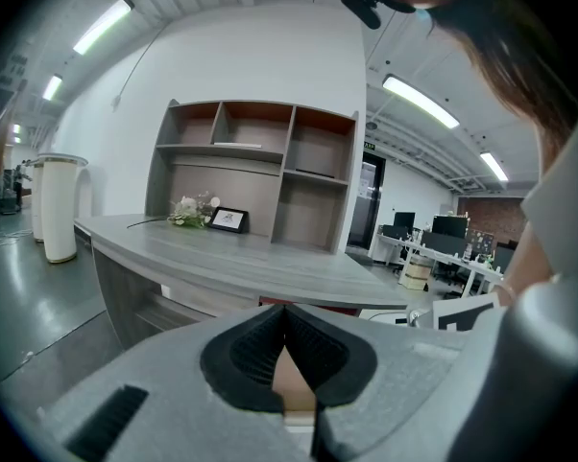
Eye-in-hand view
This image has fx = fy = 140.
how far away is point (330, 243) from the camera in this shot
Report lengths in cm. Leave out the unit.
60.7

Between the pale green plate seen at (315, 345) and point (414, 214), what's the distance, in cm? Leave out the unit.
can't see any pale green plate

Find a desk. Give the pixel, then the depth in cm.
(215, 255), 30.4 cm

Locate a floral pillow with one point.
floral pillow not visible

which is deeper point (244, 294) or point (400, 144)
point (400, 144)

